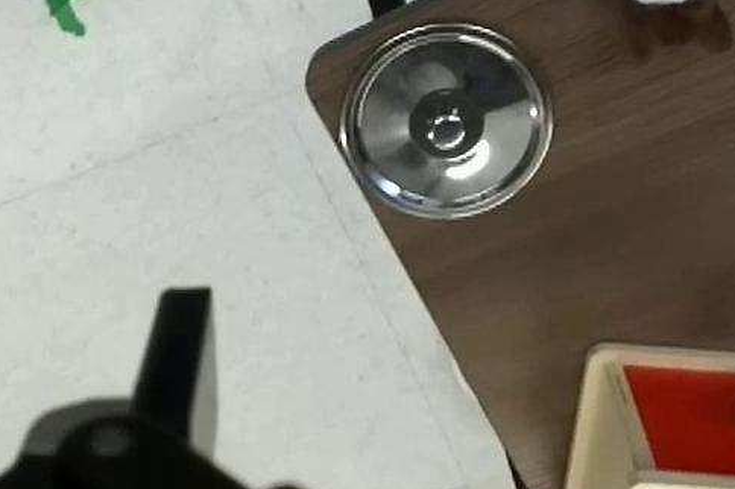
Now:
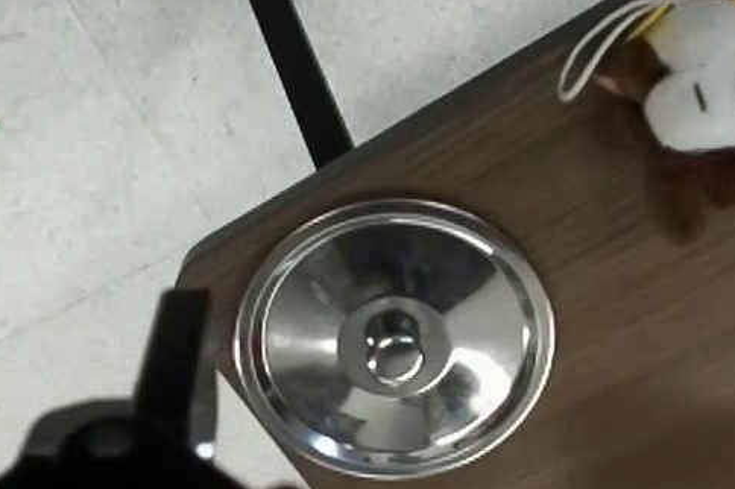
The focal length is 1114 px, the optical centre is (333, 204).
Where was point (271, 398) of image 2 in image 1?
[360, 152]
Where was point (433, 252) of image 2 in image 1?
[480, 63]
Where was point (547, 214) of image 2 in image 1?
[557, 45]
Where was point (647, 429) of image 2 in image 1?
[608, 200]
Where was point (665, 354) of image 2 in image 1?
[626, 149]
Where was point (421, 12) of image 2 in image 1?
out of view
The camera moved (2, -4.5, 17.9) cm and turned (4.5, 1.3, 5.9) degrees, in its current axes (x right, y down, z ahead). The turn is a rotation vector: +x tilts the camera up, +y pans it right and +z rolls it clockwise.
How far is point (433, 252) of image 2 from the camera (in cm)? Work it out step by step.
In image 1: (480, 63)
Lens distortion: small
Without the rotation = (480, 63) rotated by (-4.5, -1.3, -5.9) degrees = (443, 138)
Parallax in y = 138 - 252 = -114 px
Pixels from centre = 138 - 204 = -66 px
Depth = (focal length * move down - pixels from centre * move ahead) / parallax = (1114 * (-4.5) - (-66) * 17.9) / (-114) = (-5013 - (-1181.4)) / (-114) = -3831.6 / (-114) = 33.6 cm
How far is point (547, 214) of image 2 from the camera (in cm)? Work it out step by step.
In image 1: (557, 45)
Lens distortion: small
Without the rotation = (557, 45) rotated by (-4.5, -1.3, -5.9) degrees = (516, 113)
Parallax in y = 113 - 214 = -101 px
Pixels from centre = 113 - 204 = -91 px
Depth = (focal length * move down - pixels from centre * move ahead) / parallax = (1114 * (-4.5) - (-91) * 17.9) / (-101) = (-5013 - (-1628.9)) / (-101) = -3384.1 / (-101) = 33.5 cm
